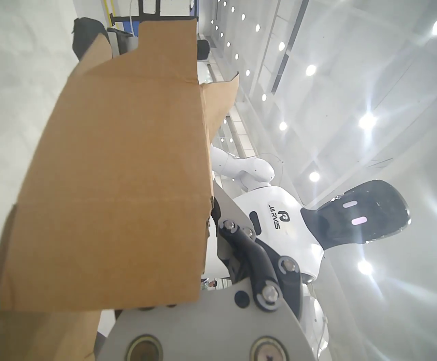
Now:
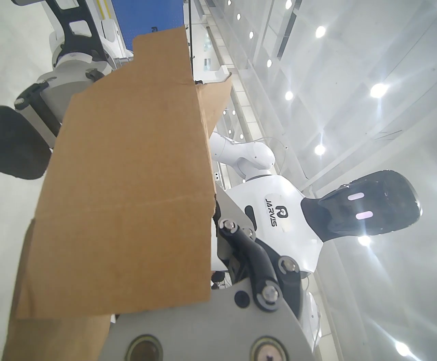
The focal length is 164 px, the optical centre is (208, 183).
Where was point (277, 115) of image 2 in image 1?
[272, 143]
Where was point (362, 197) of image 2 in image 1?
[355, 204]
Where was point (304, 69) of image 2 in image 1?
[296, 103]
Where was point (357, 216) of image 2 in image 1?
[353, 221]
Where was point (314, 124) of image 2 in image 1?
[307, 152]
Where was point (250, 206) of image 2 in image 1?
[254, 212]
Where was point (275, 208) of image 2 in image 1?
[277, 213]
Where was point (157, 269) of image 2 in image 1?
moved
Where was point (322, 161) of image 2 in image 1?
[317, 187]
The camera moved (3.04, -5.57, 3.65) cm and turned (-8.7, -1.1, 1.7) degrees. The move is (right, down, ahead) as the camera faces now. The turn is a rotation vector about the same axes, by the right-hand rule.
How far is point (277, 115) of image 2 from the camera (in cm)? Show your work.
In image 1: (272, 143)
Lens distortion: small
With the camera's turn undone = (272, 143) rotated by (8.7, 1.1, -1.7) degrees = (277, 113)
Shift in y = 113 − 115 = -2 px, too small to triangulate
Depth by eye ≈ 513.2 cm
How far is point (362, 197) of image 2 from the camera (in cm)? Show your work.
In image 1: (355, 204)
Lens distortion: too large to triangulate
Depth by eye ≈ 40.9 cm
